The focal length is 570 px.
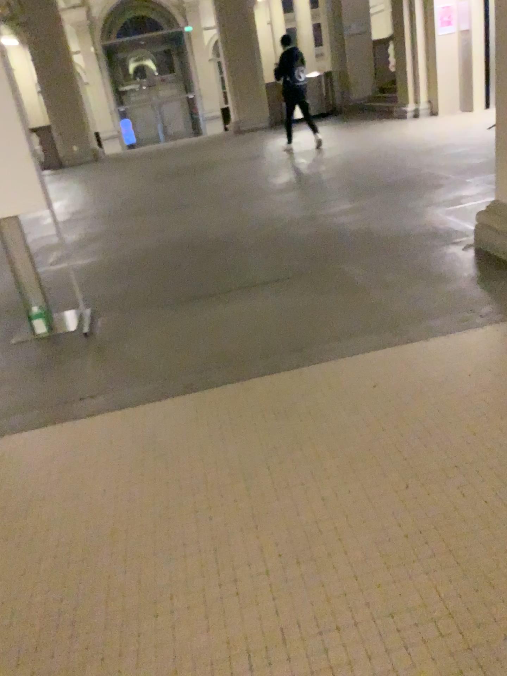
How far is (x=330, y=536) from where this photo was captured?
161 cm

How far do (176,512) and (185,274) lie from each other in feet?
8.27

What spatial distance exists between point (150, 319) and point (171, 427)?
1287 millimetres

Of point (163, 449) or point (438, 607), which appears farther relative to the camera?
point (163, 449)

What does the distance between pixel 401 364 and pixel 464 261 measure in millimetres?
1358

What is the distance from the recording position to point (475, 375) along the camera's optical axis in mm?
2225

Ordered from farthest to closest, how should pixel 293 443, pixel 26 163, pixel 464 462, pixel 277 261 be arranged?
pixel 277 261
pixel 26 163
pixel 293 443
pixel 464 462

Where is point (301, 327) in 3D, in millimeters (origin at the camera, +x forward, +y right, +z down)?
(2945, 253, -17)

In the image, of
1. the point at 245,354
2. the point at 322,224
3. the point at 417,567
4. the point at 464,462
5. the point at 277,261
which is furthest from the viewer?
the point at 322,224

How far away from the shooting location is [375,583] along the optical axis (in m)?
1.44

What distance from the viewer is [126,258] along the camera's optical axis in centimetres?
474

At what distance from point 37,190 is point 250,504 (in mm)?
2370

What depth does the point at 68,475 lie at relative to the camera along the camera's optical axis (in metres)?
2.09

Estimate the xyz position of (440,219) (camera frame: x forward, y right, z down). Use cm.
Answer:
(433, 144, -85)

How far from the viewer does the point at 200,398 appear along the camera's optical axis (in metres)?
2.46

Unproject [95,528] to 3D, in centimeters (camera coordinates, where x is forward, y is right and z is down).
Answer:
(180, -50, 63)

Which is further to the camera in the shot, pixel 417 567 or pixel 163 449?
pixel 163 449

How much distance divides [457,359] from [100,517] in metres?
1.53

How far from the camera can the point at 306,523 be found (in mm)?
1672

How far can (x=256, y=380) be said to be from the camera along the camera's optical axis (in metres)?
2.53

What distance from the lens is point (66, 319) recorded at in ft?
11.7

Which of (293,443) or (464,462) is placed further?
(293,443)

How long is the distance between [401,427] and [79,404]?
145 centimetres
